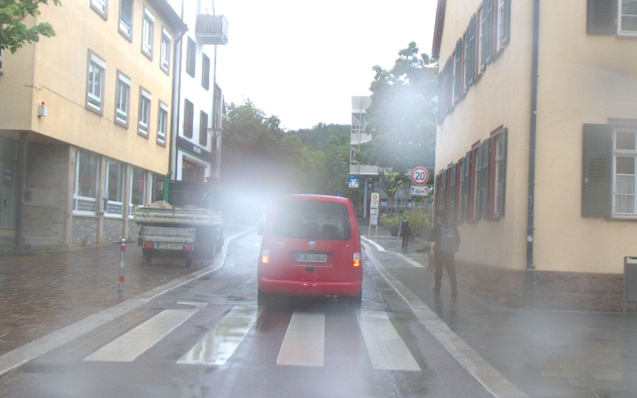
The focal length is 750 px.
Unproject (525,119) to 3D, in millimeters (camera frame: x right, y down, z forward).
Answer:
(3580, -1310, 12927)

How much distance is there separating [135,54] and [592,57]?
2205 cm

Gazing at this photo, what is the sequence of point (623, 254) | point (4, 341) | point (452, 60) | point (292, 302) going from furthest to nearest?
1. point (452, 60)
2. point (623, 254)
3. point (292, 302)
4. point (4, 341)

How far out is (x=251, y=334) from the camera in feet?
31.2

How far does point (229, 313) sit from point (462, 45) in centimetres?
1108

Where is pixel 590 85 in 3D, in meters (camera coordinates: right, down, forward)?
(4.73, -1.88, 12.97)

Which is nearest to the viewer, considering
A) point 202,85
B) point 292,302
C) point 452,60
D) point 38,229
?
point 292,302

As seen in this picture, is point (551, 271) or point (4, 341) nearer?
point (4, 341)

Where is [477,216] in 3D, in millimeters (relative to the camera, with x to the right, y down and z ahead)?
(3672, 394, 17210)

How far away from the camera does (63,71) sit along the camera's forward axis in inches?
923

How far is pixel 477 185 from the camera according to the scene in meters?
17.2

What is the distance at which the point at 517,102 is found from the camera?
13.2 metres

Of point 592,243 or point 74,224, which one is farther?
point 74,224

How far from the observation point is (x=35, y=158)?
2461cm

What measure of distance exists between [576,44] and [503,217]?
10.5 feet

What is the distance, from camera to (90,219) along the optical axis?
26707mm

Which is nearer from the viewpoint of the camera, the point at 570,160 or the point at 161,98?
the point at 570,160

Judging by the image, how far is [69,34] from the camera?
78.3 feet

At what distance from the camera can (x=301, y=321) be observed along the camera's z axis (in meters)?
11.4

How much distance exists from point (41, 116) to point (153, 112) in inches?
470

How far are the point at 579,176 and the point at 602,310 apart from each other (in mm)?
2217

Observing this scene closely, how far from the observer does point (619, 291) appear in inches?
499

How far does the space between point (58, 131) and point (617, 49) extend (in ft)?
54.9
